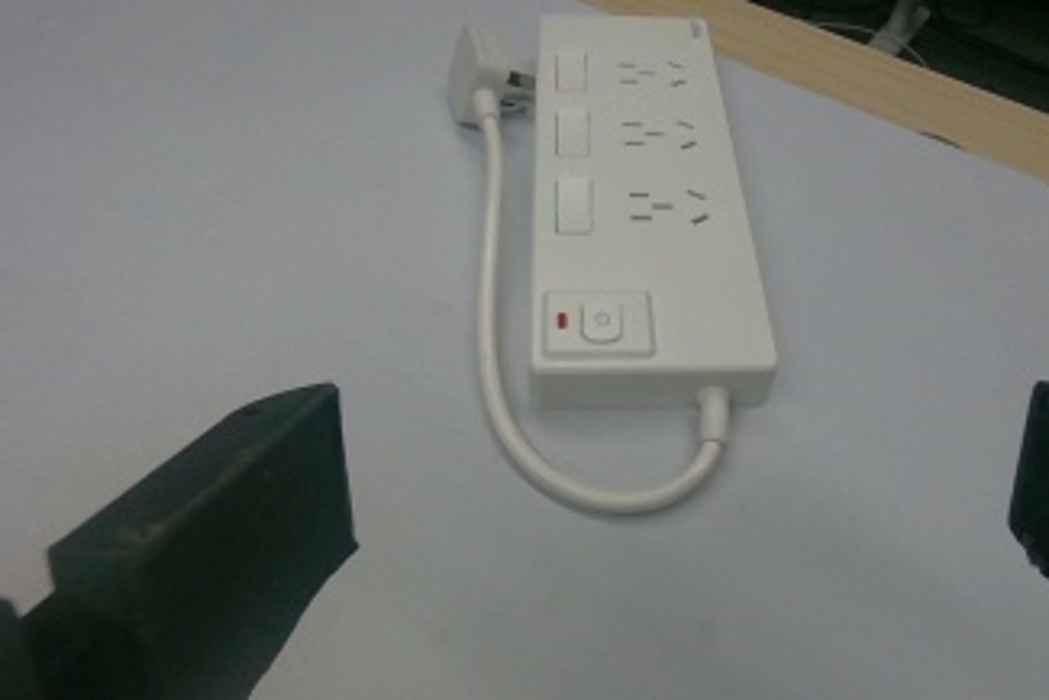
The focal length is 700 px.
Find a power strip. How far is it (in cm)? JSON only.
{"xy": [650, 291], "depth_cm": 25.3}
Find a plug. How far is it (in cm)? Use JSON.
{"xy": [482, 66], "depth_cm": 30.8}
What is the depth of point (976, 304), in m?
0.29
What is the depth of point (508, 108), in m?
0.34
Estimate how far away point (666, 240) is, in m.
0.27
